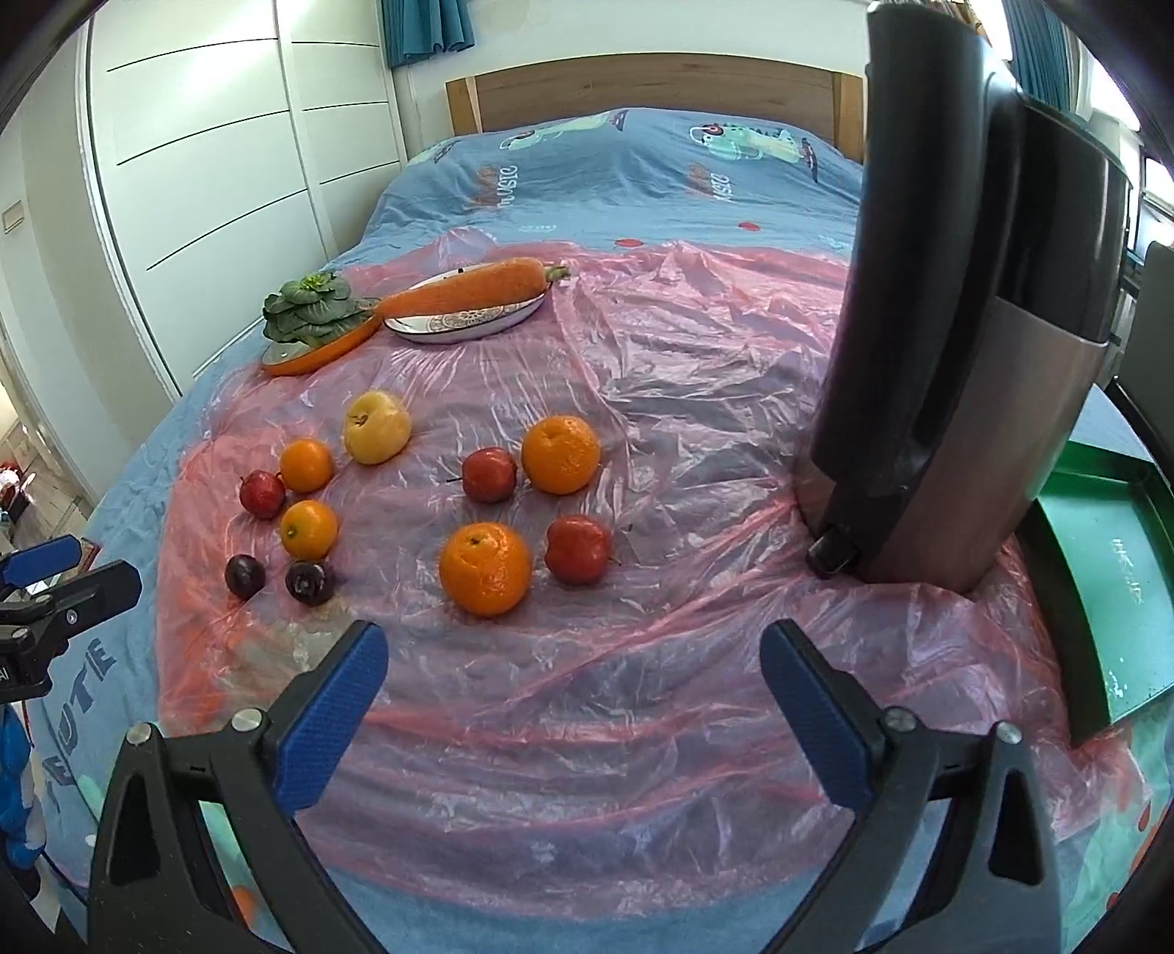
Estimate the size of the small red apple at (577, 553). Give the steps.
Physical size ≈ 3.3 cm
Edges: (575, 584), (581, 515)
Size in pixels = √((581 − 575)² + (584 − 515)²) = 69 px
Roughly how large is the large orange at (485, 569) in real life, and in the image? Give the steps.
Physical size ≈ 4.4 cm
Edges: (485, 522), (485, 616)
Size in pixels = 616 − 522 = 94 px
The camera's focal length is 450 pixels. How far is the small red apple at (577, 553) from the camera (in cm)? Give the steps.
Depth = focal length × physical size / size in pixels = 450 × 3.3 / 69 = 21.5 cm
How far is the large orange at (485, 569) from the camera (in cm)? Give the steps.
Depth = focal length × physical size / size in pixels = 450 × 4.4 / 94 = 21.1 cm
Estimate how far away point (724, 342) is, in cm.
32.5
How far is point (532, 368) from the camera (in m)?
0.337
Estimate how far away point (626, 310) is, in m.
0.390
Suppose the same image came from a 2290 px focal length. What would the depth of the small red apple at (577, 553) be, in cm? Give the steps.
Depth = focal length × physical size / size in pixels = 2290 × 3.3 / 69 = 109.5 cm
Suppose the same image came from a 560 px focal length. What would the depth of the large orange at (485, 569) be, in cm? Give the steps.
Depth = focal length × physical size / size in pixels = 560 × 4.4 / 94 = 26.2 cm
